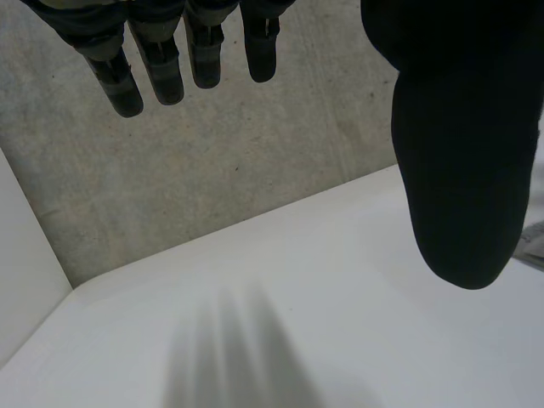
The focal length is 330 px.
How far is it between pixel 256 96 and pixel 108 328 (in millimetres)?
451

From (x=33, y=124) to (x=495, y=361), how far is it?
2.242 feet

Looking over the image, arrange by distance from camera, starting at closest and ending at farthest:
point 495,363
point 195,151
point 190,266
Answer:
point 495,363, point 190,266, point 195,151

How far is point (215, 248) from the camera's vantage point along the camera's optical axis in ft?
1.828

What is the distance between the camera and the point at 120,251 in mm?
618

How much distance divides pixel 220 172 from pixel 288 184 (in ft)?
0.446

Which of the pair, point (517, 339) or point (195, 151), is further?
point (195, 151)

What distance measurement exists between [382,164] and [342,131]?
11.2cm

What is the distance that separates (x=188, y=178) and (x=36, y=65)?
0.302 m

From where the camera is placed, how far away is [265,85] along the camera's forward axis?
623mm

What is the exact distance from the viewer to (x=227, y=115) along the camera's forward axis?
2.028 feet

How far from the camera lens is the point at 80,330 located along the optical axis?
1.366ft

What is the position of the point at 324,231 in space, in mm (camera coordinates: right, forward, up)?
(75, 487, -36)

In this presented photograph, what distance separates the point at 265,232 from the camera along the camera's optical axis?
0.558 meters

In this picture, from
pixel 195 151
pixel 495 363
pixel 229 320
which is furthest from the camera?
pixel 195 151

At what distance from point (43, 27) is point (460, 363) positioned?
0.705m

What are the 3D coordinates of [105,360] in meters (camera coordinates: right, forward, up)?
(-0.169, 0.335, -0.156)

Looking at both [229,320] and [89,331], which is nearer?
[229,320]

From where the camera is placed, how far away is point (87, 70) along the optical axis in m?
0.557

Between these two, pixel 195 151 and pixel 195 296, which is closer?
pixel 195 296

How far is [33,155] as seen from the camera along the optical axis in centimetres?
56.2

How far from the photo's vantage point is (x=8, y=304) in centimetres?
43.1

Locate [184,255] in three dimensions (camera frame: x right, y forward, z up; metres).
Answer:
(-0.150, 0.570, -0.083)
